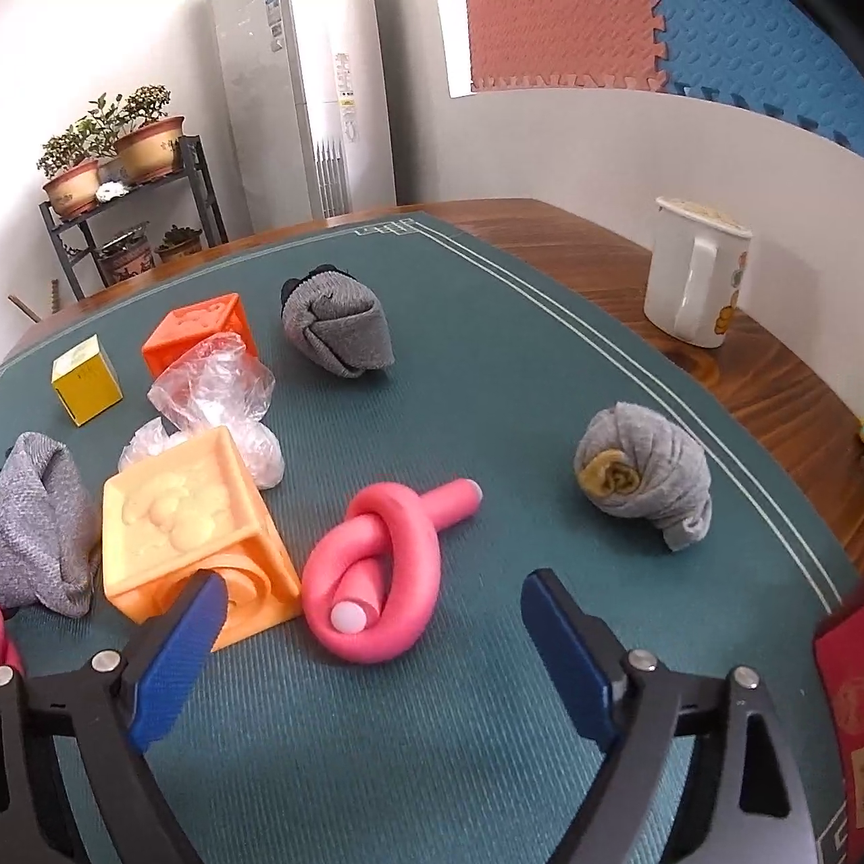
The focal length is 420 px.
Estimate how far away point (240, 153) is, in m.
1.082
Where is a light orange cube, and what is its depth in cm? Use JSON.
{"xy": [184, 511], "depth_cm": 11.9}
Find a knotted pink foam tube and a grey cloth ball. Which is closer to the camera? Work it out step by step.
Knotted pink foam tube: at (361, 623), depth: about 12.0 cm
Grey cloth ball: at (334, 318), depth: about 21.1 cm
Depths: 12.0 < 21.1
Closer: knotted pink foam tube
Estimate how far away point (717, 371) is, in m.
0.215
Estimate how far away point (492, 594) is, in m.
0.140
